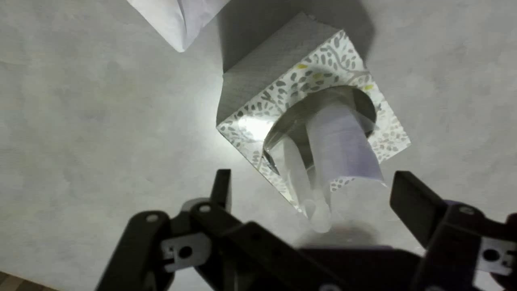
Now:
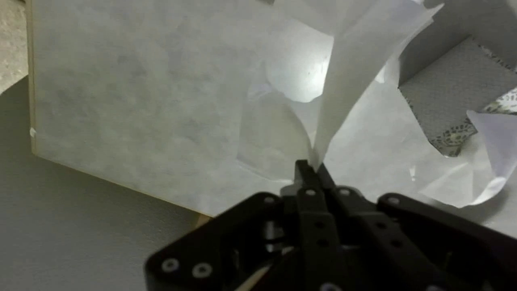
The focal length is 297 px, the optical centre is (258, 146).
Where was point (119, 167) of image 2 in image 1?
out of view
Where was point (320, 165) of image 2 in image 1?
on the gripper
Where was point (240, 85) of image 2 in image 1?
out of view
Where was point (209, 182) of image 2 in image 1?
out of view
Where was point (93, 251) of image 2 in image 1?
out of view
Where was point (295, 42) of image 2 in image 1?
out of view
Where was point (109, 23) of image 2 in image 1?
out of view
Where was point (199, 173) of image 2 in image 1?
out of view
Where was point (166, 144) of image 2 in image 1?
out of view
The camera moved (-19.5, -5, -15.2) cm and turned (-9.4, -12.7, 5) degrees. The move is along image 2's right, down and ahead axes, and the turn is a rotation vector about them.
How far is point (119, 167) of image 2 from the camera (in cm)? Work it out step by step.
Same point in image 1: out of view, so can't triangulate
Estimated depth ≈ 64.5 cm
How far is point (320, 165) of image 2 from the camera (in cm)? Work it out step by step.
Same point in image 1: it moves with the camera, so can't triangulate
Estimated depth ≈ 15.7 cm
